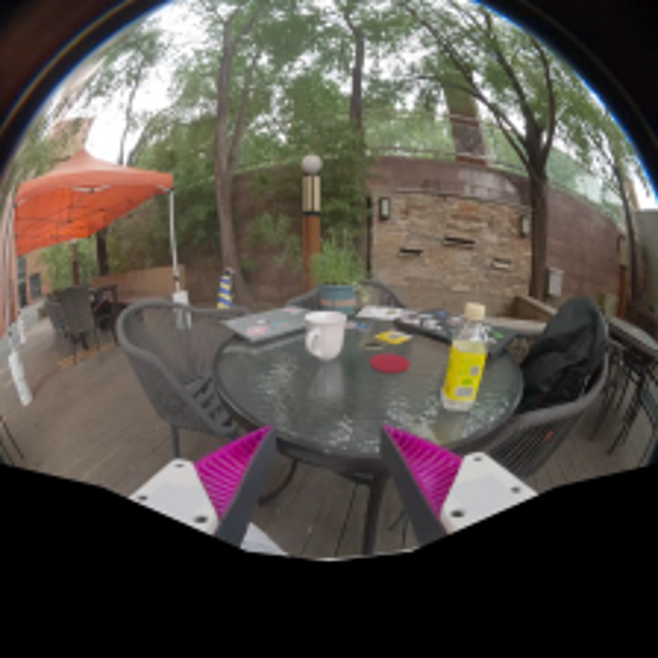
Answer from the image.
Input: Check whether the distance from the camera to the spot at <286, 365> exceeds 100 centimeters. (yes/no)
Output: no
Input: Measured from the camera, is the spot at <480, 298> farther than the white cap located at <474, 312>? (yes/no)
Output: yes
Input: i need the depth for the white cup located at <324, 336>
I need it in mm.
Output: about 552 millimeters
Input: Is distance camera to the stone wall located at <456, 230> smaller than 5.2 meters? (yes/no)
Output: yes
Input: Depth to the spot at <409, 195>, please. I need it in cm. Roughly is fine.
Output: about 305 centimeters
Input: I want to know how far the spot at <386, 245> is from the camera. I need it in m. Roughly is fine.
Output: about 3.33 meters
